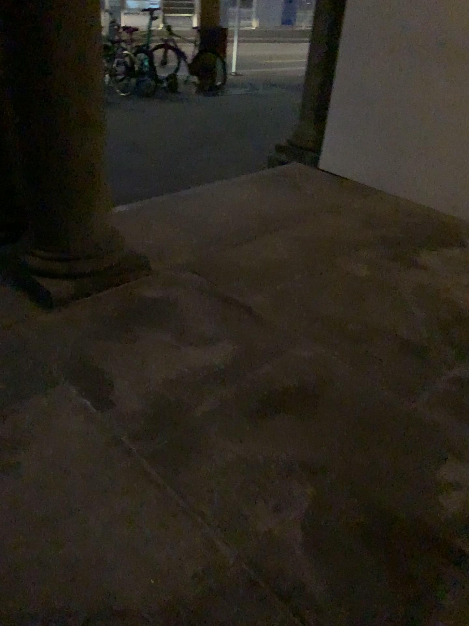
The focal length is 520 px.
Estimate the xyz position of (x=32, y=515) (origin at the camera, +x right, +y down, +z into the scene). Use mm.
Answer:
(-610, 634, 1565)

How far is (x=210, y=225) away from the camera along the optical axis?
3.50 metres

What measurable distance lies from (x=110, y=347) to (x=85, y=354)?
4.4 inches

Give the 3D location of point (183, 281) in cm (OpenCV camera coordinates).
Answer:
(-27, -14, 282)

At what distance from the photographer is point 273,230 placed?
350 cm

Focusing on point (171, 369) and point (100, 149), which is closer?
point (171, 369)

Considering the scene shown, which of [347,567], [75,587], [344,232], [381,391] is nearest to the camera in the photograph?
[75,587]

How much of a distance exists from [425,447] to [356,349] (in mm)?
594

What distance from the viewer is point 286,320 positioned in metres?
2.58

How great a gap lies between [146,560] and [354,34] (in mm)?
3958

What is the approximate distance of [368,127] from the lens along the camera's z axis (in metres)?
4.17

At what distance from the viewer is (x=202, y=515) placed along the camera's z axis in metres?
1.61

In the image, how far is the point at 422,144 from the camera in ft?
12.8

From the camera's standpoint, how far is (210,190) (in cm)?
407

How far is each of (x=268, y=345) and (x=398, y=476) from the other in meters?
0.84

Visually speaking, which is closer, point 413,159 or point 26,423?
point 26,423

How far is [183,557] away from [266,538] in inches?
10.0

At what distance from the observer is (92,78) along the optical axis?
2.27 metres

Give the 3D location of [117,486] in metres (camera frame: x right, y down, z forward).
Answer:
(-0.38, 0.58, 1.67)

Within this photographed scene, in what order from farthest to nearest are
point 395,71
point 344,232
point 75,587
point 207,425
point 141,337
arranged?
point 395,71
point 344,232
point 141,337
point 207,425
point 75,587

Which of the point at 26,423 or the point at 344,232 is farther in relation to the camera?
the point at 344,232

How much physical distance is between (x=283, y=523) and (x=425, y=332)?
137 centimetres

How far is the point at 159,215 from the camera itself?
3604 millimetres
